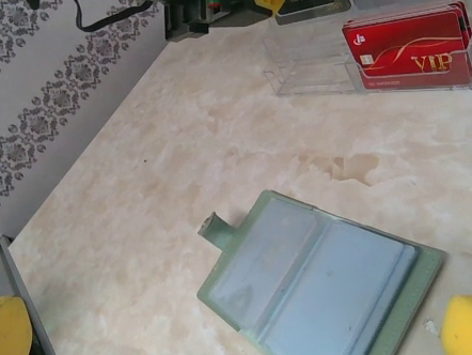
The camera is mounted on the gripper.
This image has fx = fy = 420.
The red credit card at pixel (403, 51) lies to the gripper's right.
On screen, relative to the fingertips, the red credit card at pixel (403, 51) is higher.
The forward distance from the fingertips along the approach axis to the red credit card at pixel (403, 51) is 24.5 cm.
